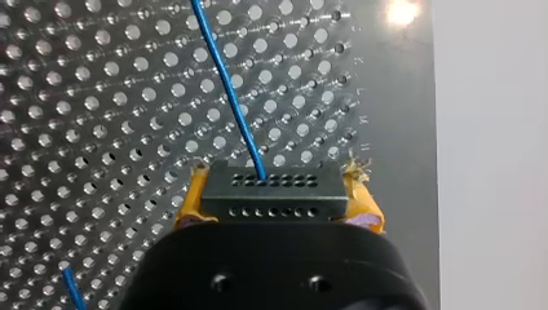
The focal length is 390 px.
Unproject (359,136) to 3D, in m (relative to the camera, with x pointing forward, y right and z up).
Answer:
(0.274, 0.062, 0.017)

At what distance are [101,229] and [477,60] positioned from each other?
0.982 feet

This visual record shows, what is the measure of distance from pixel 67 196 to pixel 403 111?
250 mm

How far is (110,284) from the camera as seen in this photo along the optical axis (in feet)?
1.019

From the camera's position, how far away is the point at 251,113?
0.881 ft

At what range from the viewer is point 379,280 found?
0.073 meters

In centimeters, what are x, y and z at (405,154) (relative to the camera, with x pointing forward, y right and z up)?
(27.9, 9.5, 0.4)

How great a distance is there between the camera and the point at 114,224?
0.296m

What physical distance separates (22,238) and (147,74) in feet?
0.538

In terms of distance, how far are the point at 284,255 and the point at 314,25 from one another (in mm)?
204

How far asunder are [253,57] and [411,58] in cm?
10.5

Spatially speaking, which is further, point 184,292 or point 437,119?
point 437,119

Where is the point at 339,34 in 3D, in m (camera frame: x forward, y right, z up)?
(0.253, 0.043, 0.082)

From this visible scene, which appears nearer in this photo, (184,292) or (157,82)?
(184,292)

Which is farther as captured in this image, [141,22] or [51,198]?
[51,198]

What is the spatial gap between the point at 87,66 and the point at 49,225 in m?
0.126

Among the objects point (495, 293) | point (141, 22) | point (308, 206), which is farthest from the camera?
point (495, 293)

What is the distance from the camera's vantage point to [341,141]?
0.275m

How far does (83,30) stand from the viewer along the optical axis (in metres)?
0.251

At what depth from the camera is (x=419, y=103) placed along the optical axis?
26.8cm

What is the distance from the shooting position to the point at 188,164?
280 mm

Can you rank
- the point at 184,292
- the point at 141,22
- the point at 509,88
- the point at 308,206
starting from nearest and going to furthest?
the point at 184,292
the point at 308,206
the point at 141,22
the point at 509,88

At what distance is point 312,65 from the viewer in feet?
0.849
